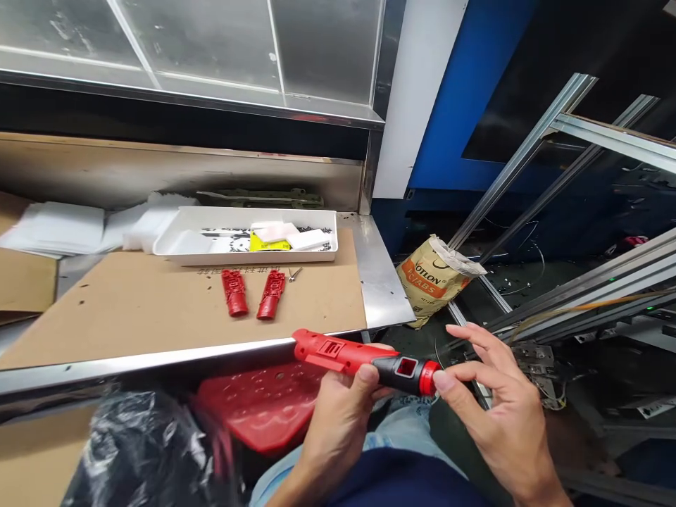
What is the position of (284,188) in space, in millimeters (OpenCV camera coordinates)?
(-146, -253, 743)

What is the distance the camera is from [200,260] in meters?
0.687

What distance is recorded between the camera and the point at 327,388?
222 millimetres

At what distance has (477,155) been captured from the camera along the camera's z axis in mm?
736

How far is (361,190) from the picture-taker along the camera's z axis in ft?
2.563

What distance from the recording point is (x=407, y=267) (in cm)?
109.3

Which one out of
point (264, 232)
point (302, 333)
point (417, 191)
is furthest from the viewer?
point (417, 191)

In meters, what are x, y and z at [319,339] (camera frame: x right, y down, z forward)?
(-0.016, 0.120, 0.258)

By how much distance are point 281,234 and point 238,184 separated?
0.230m

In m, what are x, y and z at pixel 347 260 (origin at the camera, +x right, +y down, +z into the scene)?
(0.030, 0.025, 0.675)

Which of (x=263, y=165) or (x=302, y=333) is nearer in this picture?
(x=302, y=333)

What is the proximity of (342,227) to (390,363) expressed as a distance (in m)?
0.651

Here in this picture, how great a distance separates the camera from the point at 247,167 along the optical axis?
28.43 inches

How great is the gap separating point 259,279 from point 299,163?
431 millimetres

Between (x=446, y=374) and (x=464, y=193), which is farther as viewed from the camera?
(x=464, y=193)

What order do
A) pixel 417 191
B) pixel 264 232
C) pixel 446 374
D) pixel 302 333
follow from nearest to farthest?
pixel 446 374 → pixel 302 333 → pixel 264 232 → pixel 417 191

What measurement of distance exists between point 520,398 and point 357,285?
47.8 centimetres

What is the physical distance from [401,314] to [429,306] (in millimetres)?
651

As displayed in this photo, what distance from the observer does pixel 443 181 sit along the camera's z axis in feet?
2.568

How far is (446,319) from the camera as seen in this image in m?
1.227

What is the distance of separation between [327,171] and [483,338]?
70.4 centimetres

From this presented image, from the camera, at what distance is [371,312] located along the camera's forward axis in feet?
1.794
